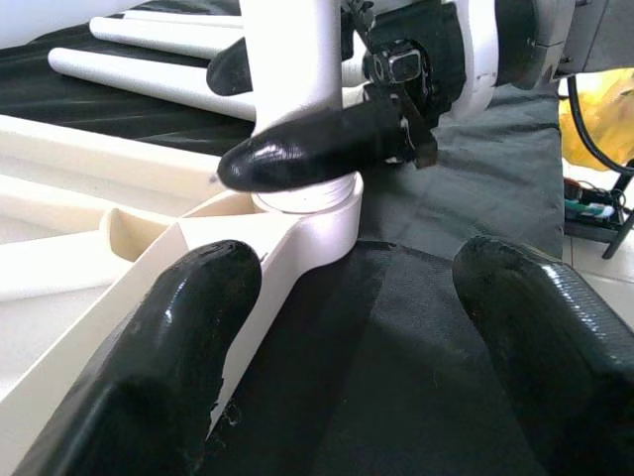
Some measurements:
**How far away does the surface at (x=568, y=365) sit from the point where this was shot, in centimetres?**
around 6 centimetres

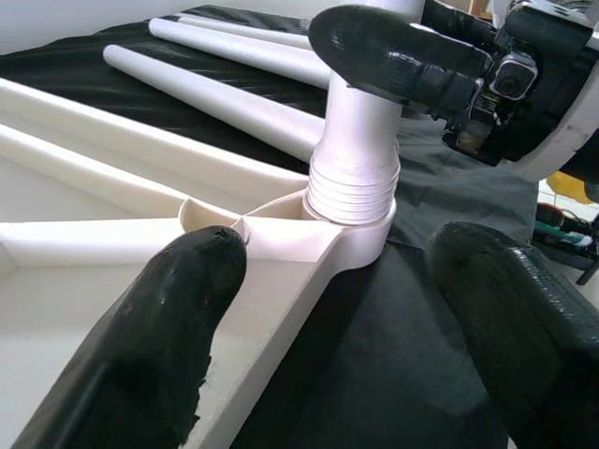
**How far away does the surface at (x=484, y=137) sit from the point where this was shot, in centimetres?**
around 13 centimetres

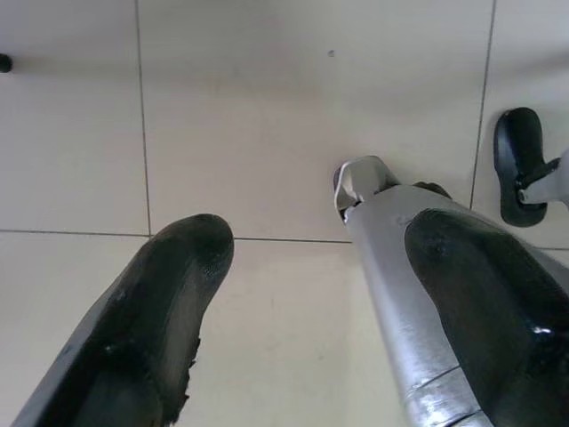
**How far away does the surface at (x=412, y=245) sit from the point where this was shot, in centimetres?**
around 10 centimetres

